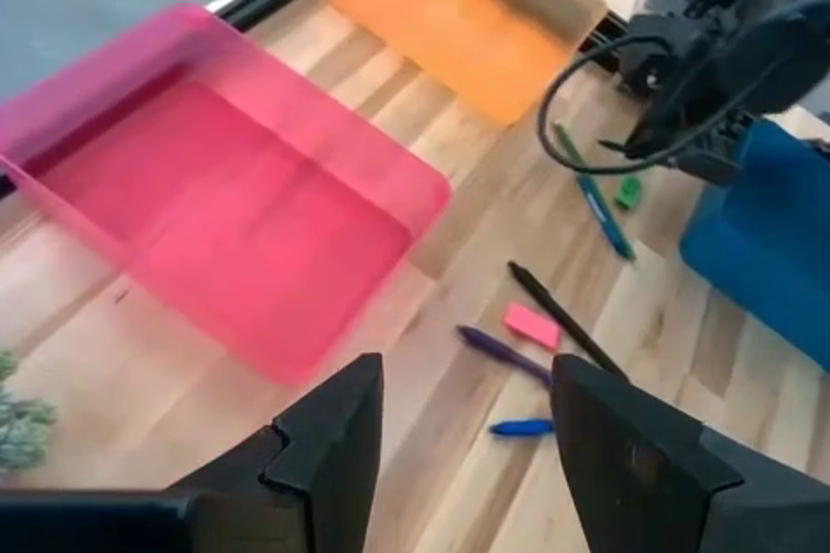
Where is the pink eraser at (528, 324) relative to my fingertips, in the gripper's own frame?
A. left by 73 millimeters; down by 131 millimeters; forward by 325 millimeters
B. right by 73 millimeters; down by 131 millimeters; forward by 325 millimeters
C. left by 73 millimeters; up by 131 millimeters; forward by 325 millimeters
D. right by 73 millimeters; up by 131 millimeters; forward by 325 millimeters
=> B
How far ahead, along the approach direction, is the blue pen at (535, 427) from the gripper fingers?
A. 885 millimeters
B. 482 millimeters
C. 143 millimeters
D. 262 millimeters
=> D
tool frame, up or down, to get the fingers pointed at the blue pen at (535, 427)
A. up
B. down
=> B
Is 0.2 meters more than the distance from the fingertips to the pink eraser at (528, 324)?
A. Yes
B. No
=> B
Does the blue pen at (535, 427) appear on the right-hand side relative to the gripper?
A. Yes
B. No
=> A
